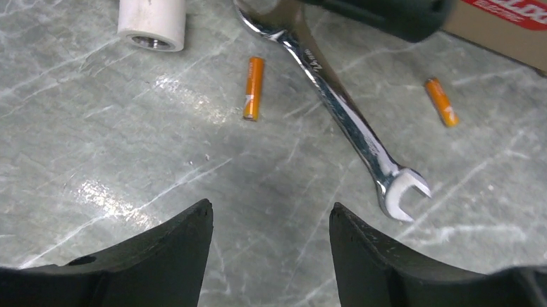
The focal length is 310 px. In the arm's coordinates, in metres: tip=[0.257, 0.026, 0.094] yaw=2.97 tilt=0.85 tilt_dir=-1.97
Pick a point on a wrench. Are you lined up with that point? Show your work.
Wrench: at (278, 24)
Spot straight below the gripper: (248, 187)
Offset right in the picture ≈ 0.019 m
Offset up in the picture ≈ 0.116 m
Picture right, in the arm's axes = (cos(yaw), sin(yaw)) = (cos(2.97), sin(2.97)) = (-0.985, 0.171)
Picture up, in the arm's axes = (-sin(yaw), cos(yaw)) = (-0.171, -0.985)
Move = offset right × picture right + offset up × picture up = 0.019 × (-0.985, 0.171) + 0.116 × (-0.171, -0.985) = (-0.039, -0.111) m
Target = tip + move = (0.257, 0.026) + (-0.039, -0.111) = (0.218, -0.085) m
Length of the move = √((-0.039)² + (-0.111)²) = 0.118 m
Lined up (within 0.02 m)? 0.118 ≥ 0.02, so no
